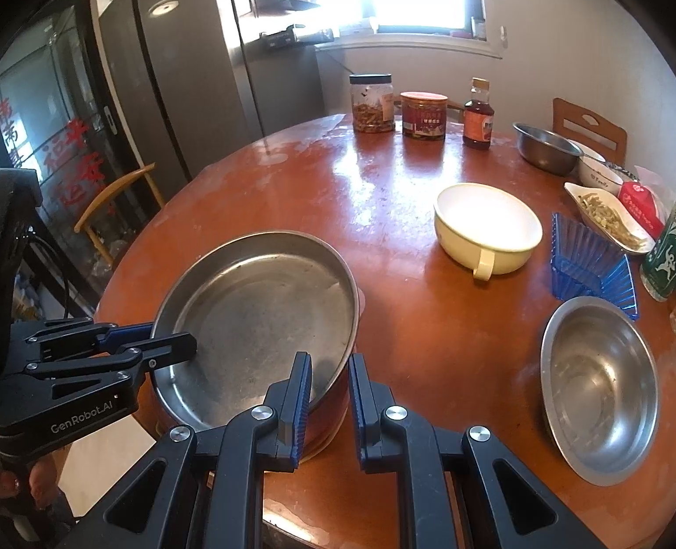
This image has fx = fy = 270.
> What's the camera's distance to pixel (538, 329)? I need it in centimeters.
18
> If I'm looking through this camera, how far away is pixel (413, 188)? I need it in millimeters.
351
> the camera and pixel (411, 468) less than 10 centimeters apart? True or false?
True.
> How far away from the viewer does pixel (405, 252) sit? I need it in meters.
0.26
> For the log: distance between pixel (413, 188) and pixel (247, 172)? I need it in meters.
0.30
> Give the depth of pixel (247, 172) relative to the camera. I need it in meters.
0.46
